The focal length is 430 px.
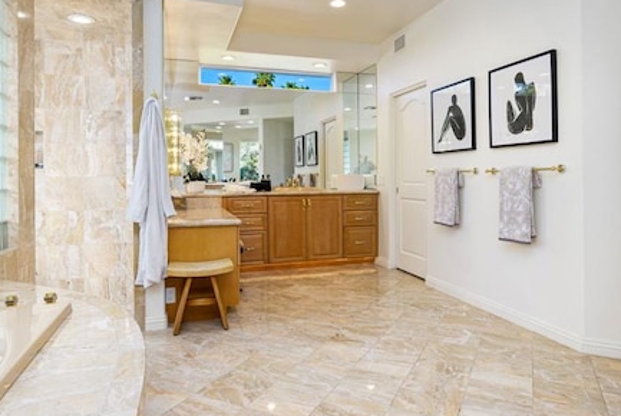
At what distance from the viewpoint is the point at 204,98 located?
620 cm

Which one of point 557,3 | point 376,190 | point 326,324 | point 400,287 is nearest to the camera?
point 557,3

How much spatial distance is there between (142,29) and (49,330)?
217 cm

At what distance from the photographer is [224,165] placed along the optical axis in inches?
276

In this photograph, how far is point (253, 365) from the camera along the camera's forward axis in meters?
2.50

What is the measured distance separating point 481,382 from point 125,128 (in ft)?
9.14

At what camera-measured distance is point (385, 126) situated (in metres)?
4.84

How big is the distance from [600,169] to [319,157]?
169 inches

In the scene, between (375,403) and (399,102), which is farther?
(399,102)

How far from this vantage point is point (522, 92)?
287 centimetres

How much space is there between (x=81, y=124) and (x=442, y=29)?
3.10 metres

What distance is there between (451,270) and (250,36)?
3.20 metres

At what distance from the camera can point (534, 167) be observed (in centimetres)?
283

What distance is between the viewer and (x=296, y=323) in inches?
126

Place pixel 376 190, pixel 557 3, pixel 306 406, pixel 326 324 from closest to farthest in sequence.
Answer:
pixel 306 406
pixel 557 3
pixel 326 324
pixel 376 190

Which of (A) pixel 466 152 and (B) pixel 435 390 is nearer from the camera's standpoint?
(B) pixel 435 390

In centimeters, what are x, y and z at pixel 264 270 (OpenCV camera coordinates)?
(-52, 70, 499)

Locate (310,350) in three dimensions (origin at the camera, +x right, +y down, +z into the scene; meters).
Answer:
(0.00, 0.86, 2.70)

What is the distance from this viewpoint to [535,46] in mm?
2769

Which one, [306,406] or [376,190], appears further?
[376,190]

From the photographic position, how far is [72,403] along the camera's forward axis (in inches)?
44.0

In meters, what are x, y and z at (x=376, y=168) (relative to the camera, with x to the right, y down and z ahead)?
(0.82, -0.50, 5.34)

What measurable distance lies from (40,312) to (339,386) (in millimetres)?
1392
